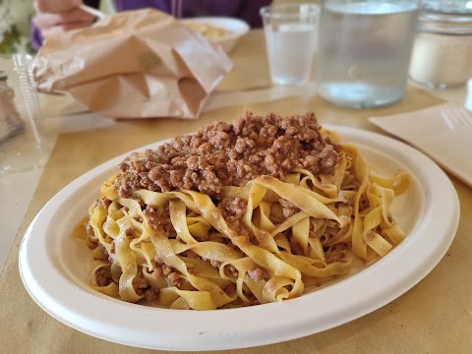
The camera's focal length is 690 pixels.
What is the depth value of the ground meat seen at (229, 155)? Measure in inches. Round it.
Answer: 18
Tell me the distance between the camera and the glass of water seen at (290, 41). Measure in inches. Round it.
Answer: 27
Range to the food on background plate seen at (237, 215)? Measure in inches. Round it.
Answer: 17
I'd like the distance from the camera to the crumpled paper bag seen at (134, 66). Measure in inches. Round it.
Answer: 24
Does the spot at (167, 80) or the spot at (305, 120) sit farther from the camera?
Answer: spot at (167, 80)
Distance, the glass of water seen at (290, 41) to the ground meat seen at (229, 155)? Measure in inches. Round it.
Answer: 10
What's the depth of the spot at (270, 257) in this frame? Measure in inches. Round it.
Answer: 17
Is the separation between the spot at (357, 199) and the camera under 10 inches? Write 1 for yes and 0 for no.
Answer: 0
